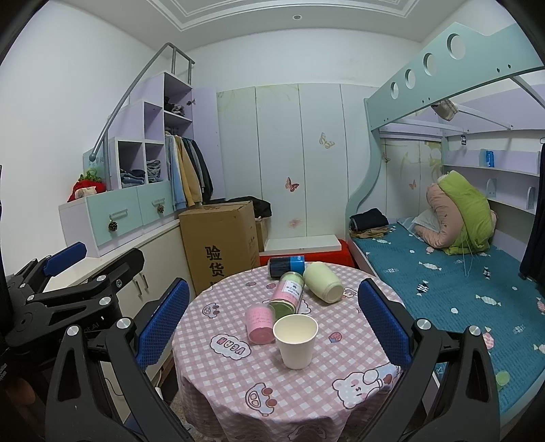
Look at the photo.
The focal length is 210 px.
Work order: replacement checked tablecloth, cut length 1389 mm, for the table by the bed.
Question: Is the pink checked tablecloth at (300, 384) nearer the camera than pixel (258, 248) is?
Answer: yes

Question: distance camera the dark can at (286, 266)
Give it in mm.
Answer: Close to 611 millimetres.

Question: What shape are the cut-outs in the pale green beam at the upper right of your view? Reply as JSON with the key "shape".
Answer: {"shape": "round"}

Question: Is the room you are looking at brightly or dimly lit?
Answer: Brightly lit

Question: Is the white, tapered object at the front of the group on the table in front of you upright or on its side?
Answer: The white tapered object is standing upright.

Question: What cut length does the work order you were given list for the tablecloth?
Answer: 1389 mm

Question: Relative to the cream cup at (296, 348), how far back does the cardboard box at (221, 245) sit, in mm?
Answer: That's about 997 millimetres.

